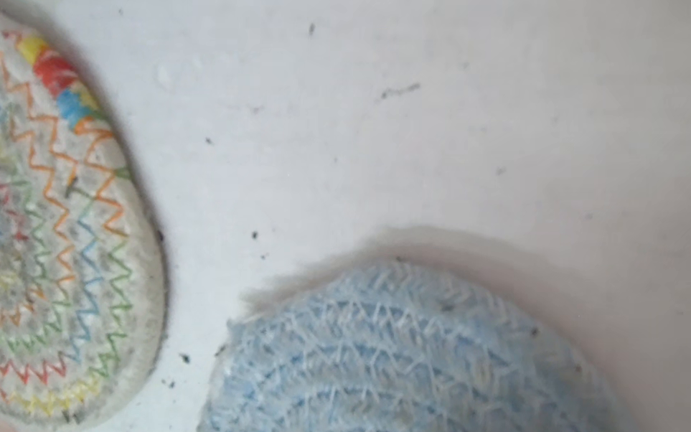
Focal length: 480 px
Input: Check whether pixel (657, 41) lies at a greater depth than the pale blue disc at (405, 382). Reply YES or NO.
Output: NO
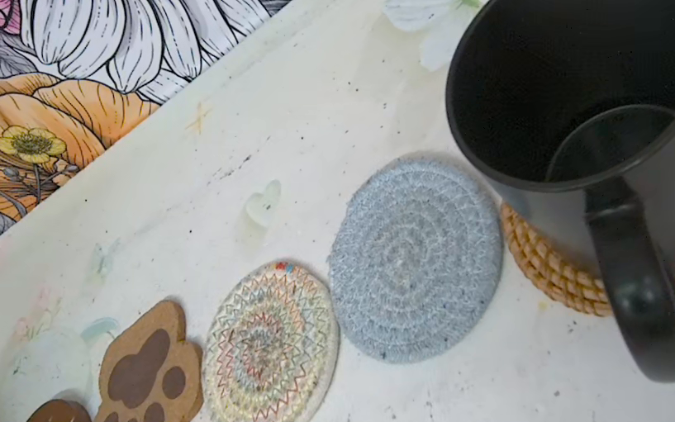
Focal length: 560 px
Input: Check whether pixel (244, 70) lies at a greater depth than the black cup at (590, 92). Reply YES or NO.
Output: YES
